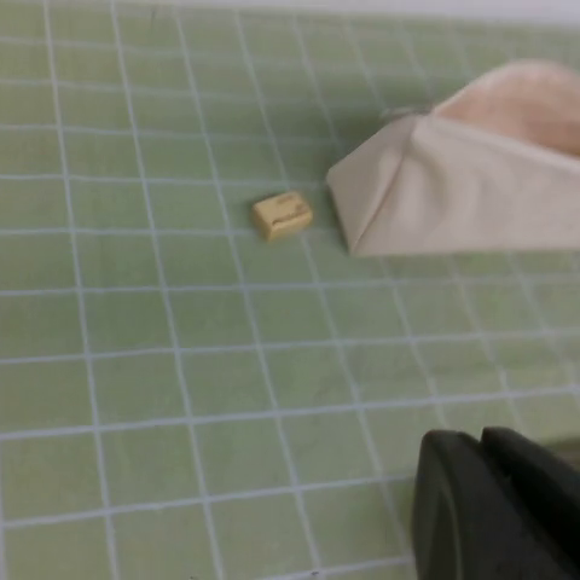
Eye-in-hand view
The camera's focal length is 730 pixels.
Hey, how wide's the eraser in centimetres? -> About 3.9 cm.
